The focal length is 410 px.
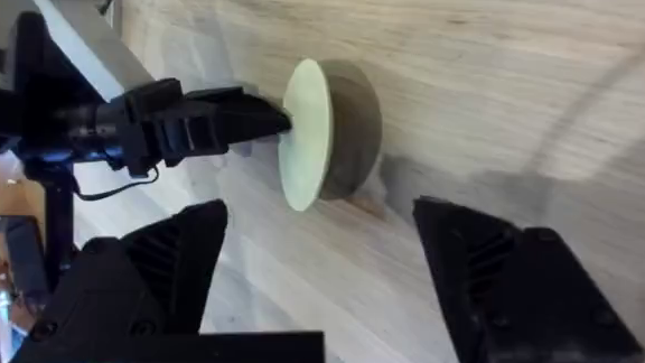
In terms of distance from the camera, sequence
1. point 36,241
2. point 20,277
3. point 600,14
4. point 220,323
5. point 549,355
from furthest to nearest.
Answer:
1. point 20,277
2. point 36,241
3. point 220,323
4. point 600,14
5. point 549,355

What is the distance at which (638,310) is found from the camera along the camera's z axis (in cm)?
21.3

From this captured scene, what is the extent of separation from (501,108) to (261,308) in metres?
0.304

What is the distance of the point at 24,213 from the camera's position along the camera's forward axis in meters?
1.271

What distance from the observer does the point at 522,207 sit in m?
0.244

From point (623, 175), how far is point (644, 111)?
0.033 m

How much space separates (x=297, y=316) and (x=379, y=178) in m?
0.168

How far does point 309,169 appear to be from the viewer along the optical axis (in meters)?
0.299

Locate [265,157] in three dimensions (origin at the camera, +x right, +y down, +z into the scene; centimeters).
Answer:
(-5.4, -2.3, 38.8)

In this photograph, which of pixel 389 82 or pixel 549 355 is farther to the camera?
pixel 389 82

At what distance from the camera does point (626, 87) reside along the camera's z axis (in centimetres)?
20.5

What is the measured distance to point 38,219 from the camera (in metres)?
1.189

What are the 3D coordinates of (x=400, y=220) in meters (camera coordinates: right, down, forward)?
(0.057, 0.028, 0.300)

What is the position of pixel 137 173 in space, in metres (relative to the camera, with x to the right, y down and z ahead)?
(-0.145, -0.007, 0.319)

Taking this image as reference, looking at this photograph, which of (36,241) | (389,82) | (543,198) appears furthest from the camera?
(36,241)

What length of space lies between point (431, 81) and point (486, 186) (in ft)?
0.252

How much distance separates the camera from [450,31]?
0.847 ft

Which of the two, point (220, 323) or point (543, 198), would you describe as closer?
point (543, 198)

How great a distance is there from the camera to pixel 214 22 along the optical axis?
16.20 inches

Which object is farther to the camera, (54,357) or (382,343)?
(382,343)

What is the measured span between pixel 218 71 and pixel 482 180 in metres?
0.283

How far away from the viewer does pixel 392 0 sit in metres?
0.281

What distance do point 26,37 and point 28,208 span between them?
112.7 centimetres
